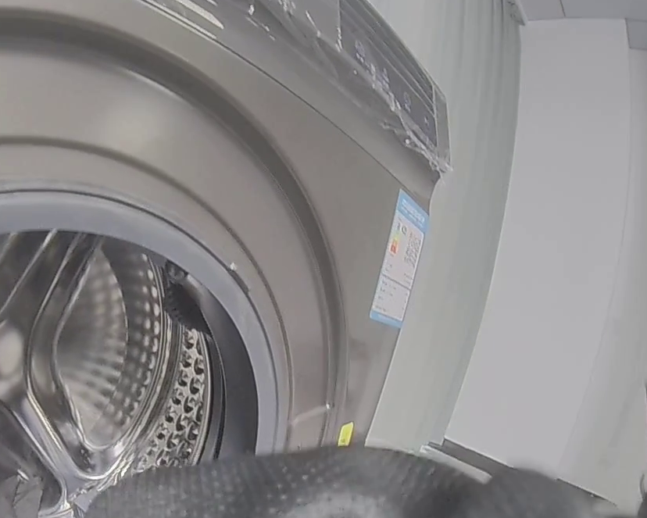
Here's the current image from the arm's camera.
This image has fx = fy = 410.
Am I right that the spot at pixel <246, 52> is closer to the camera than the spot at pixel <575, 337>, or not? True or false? True.
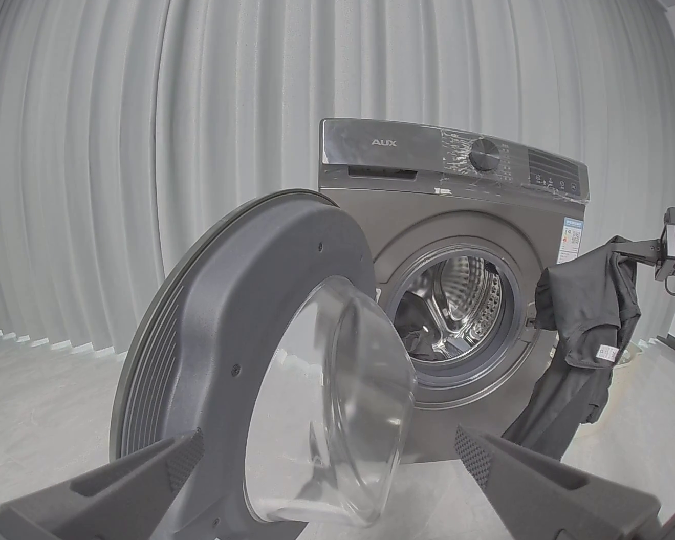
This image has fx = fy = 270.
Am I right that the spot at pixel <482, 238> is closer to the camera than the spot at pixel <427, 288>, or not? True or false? True.
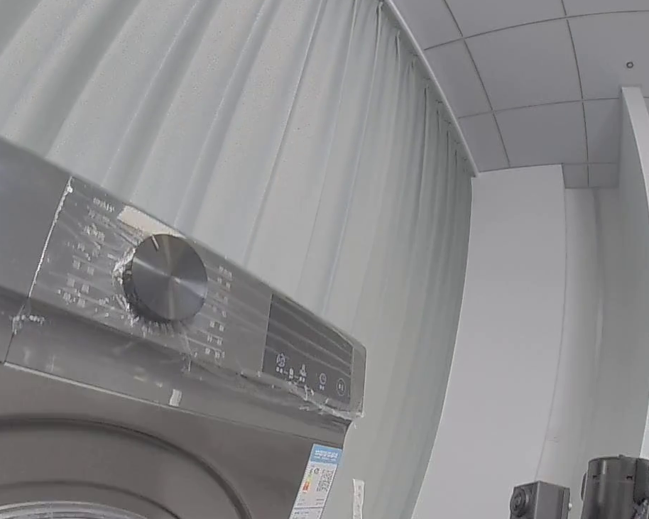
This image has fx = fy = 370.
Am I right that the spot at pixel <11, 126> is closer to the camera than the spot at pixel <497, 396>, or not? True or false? True.
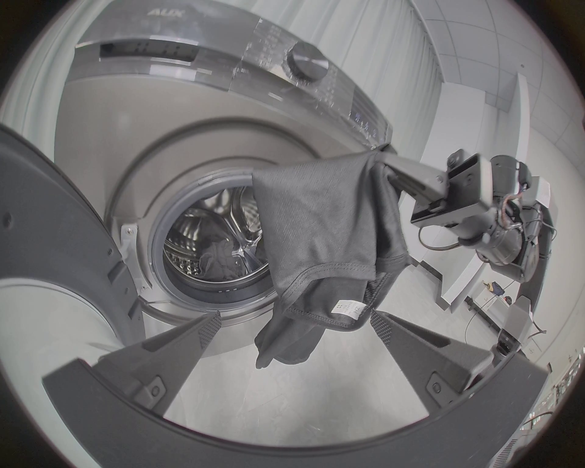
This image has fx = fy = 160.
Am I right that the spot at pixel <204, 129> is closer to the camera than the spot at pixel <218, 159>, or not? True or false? True.
